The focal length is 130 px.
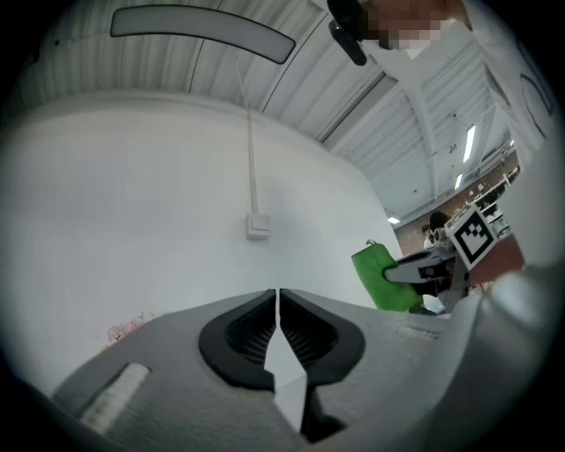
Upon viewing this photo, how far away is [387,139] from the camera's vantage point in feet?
4.656

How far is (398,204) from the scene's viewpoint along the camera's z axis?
3213 millimetres

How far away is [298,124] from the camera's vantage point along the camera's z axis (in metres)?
1.263

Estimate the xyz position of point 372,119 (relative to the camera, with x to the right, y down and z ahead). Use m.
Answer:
(1.160, -1.289, 1.179)

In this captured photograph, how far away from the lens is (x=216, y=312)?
0.067 metres

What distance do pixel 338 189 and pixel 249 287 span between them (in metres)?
1.030

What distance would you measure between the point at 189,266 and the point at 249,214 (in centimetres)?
25.9

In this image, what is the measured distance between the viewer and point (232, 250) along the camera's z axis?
1.399 feet

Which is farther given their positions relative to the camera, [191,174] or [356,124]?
[356,124]

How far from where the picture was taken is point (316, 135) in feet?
4.596

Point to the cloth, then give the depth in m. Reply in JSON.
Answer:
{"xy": [381, 277], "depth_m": 0.183}

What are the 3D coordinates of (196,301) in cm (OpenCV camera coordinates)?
(-22.6, 21.4, 30.5)

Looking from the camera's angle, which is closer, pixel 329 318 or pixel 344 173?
pixel 329 318

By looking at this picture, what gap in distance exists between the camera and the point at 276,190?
0.663 m

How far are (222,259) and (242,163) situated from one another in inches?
19.02

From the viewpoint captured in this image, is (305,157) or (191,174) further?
(305,157)

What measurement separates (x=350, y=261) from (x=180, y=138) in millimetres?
1140

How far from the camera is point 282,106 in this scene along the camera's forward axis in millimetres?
1063
